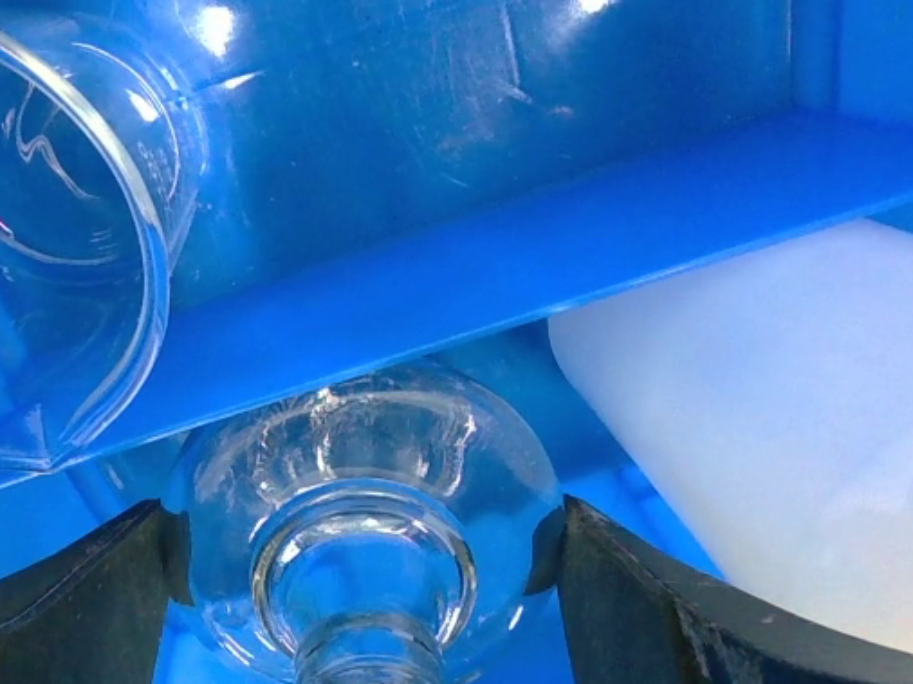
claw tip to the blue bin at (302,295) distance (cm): 5
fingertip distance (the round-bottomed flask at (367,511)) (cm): 3
